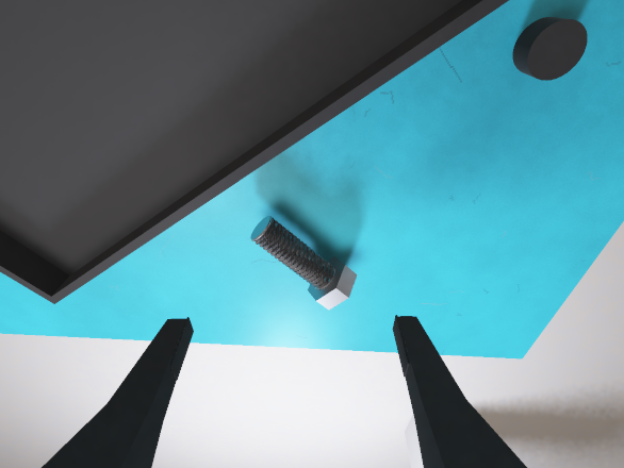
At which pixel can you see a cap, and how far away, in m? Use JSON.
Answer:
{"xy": [549, 47], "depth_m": 0.115}

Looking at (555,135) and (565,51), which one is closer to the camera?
(565,51)

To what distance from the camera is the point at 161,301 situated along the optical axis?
21.9cm

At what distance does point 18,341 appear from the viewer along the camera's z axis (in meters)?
1.722

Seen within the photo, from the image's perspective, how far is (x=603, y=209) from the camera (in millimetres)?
168

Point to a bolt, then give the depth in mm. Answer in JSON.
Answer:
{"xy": [306, 263], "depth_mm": 170}

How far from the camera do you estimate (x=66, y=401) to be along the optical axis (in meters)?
2.089

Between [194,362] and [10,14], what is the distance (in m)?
1.915

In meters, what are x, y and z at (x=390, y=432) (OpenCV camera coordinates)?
(0.526, 1.333, 2.252)

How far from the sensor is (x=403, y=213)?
173 millimetres

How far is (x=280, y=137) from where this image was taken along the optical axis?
13.1cm

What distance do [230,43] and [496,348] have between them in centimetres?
25.6

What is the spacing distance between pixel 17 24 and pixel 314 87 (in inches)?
4.45

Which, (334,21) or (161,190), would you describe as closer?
(334,21)

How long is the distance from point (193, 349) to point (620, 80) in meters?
1.876

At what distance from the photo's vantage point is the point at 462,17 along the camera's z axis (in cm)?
10.3

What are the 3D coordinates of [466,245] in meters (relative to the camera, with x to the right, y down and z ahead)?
(0.087, 0.006, 0.184)

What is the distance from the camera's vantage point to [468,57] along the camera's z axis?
0.419 feet

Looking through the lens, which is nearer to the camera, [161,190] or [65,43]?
[65,43]
